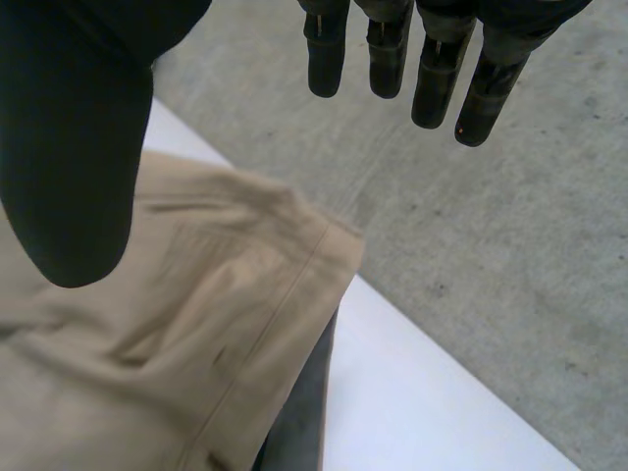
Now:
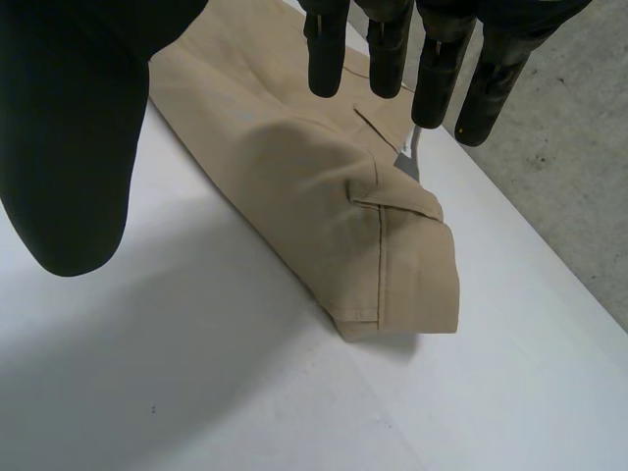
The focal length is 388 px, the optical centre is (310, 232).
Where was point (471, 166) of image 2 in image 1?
[377, 301]
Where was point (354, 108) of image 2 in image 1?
[210, 326]
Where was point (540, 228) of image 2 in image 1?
[456, 353]
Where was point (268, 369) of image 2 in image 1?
out of view
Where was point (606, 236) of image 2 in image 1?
[517, 356]
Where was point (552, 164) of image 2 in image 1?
[451, 289]
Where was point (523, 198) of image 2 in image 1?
[433, 325]
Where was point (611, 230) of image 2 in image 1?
[520, 349]
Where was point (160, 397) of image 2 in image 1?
out of view
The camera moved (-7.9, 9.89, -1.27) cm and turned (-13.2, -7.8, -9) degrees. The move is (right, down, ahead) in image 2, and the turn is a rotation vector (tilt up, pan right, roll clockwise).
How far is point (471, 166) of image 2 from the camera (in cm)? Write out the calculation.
In image 1: (377, 301)
Lens distortion: small
Without the rotation = (377, 301) rotated by (13.2, 7.8, 9) degrees = (426, 226)
Shift in y = 226 - 166 = 60 px
Pixels from centre = 226 - 232 = -6 px
Depth = (focal length · move down - pixels from centre · move ahead) / shift = (388 · 9.89 - (-6) · (-1.27)) / 60 = (3837.32 - 7.62) / 60 = 3829.7 / 60 = 63.8 cm
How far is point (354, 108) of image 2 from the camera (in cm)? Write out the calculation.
In image 1: (210, 326)
Lens distortion: small
Without the rotation = (210, 326) rotated by (13.2, 7.8, 9) degrees = (261, 222)
Shift in y = 222 - 108 = 114 px
Pixels from centre = 222 - 232 = -10 px
Depth = (focal length · move down - pixels from centre · move ahead) / shift = (388 · 9.89 - (-10) · (-1.27)) / 114 = (3837.32 - 12.7) / 114 = 3824.62 / 114 = 33.5 cm
